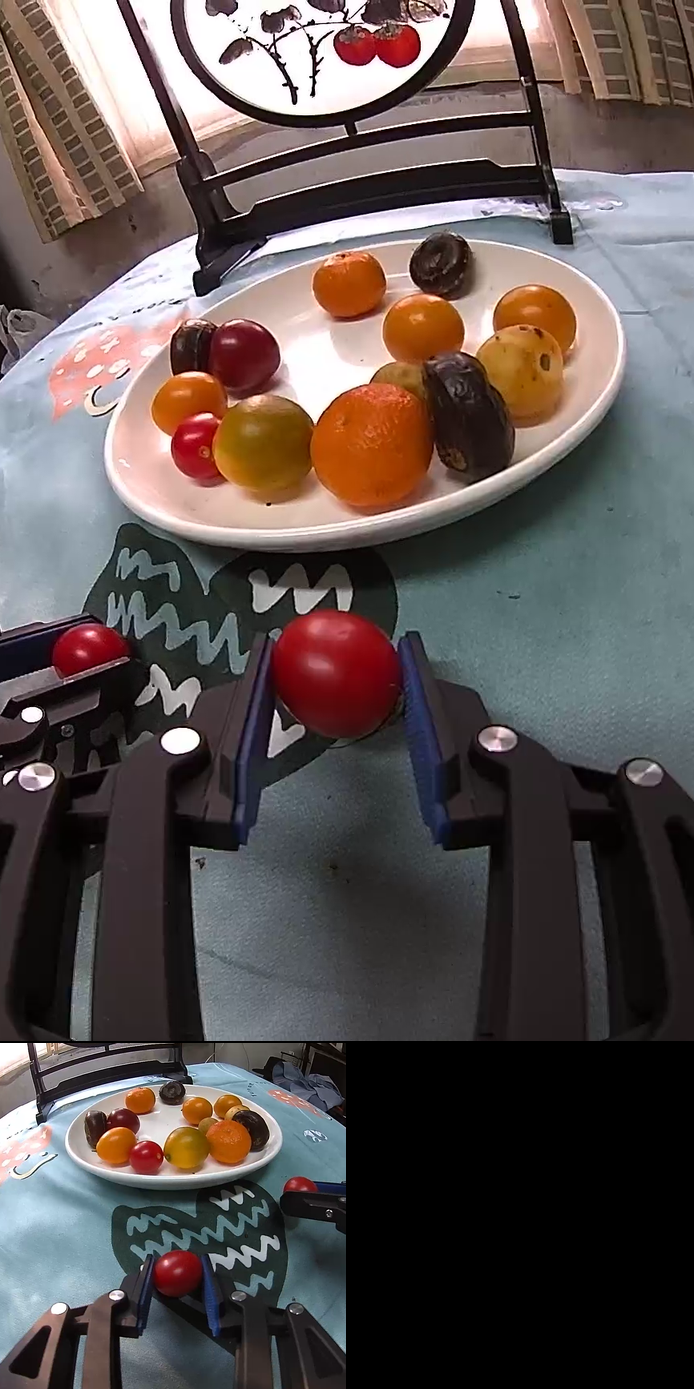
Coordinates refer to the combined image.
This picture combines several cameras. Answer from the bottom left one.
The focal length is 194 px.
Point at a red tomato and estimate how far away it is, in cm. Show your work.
Pixel: (145, 1157)
Edge pixels: (129, 1156), (163, 1158)
Apparent span = sqrt((163 - 129)^2 + (1158 - 1156)^2) = 34 px
Real span ≈ 3.0 cm
Depth = focal length * real span / apparent span = 194 * 3.0 / 34 = 17.1 cm
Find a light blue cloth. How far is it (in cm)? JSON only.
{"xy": [19, 1230], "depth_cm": 13.8}
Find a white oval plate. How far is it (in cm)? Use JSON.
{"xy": [271, 1152], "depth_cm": 15.7}
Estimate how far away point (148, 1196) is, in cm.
16.3
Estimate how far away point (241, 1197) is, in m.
0.17
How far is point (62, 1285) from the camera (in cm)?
11.4
